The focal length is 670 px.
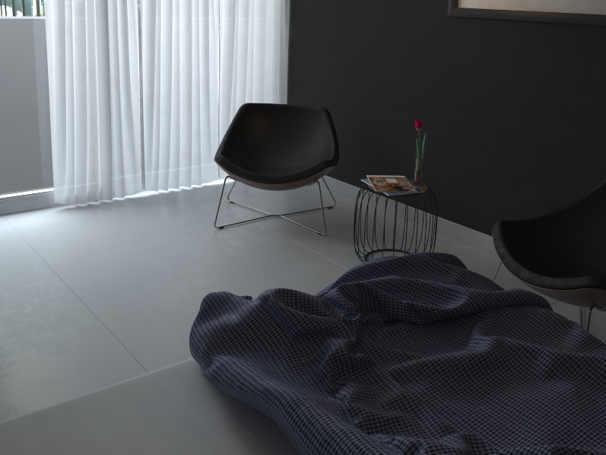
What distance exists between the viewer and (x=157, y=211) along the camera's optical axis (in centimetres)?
446

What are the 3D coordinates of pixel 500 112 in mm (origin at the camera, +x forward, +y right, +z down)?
(3687, 1103, -635)

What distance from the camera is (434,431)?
5.01ft

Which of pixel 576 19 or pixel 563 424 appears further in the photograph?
pixel 576 19

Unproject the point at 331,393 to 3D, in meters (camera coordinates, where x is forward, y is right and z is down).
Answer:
(1.62, 0.07, 0.38)

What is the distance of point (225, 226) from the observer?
4203mm

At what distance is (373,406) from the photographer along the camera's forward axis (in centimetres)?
158

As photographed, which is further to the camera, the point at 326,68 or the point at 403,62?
the point at 326,68

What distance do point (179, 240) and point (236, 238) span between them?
328 mm

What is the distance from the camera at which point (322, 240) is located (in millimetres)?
4057

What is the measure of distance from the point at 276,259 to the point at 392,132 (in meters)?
1.27

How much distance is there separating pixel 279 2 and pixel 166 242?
2.11 m

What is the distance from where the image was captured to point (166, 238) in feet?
13.1

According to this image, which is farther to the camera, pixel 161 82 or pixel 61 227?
pixel 161 82

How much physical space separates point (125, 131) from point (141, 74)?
400 millimetres

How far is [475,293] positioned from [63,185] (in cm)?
325

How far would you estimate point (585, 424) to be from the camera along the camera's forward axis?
1550mm

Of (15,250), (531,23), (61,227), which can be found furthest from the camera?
(61,227)

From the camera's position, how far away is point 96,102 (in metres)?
4.36

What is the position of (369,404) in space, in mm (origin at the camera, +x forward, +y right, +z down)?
(1577, 150, 395)

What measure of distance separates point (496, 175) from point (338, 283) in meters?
2.03

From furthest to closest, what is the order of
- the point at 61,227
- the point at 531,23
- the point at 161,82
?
the point at 161,82
the point at 61,227
the point at 531,23

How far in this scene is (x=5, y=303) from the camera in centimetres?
317
